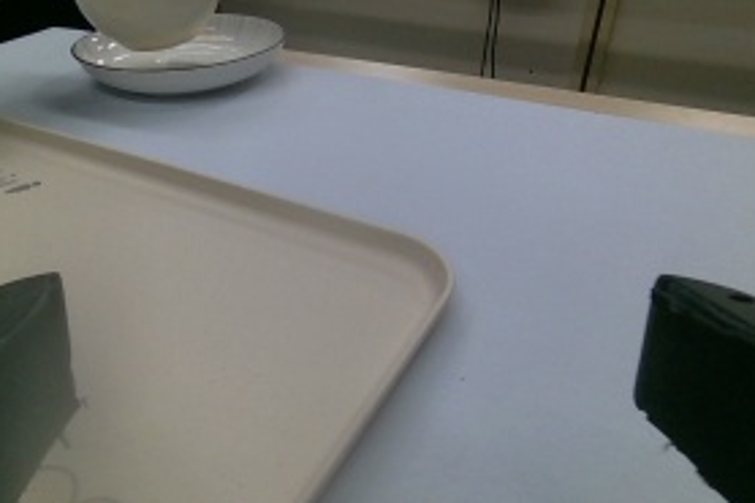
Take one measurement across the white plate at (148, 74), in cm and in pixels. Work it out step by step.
Physical size ≈ 15.9 cm
Opposite edges: (88, 71), (281, 42)
Size in the image = sqrt((281 - 88)^2 + (71 - 42)^2) = 195 px
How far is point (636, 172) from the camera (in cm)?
33.4
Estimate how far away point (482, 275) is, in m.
0.26
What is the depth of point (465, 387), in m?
0.21
